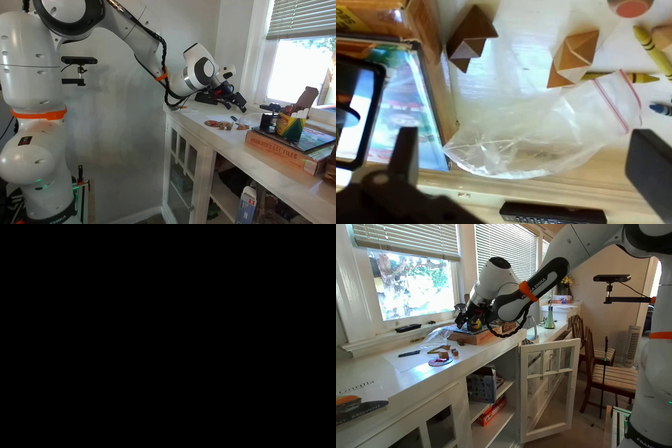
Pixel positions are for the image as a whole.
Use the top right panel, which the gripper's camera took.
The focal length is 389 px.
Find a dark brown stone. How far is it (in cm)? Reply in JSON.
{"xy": [473, 34], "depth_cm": 27.6}
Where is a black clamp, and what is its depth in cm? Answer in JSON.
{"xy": [371, 114], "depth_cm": 24.3}
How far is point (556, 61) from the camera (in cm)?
31.3
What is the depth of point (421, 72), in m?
0.251
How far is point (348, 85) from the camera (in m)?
0.268
